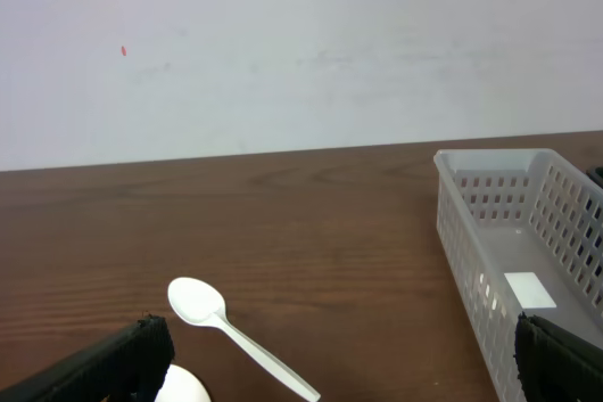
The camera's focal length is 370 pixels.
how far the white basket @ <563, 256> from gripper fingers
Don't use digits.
Thirty-three centimetres.
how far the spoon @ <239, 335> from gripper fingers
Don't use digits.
Twenty-two centimetres.
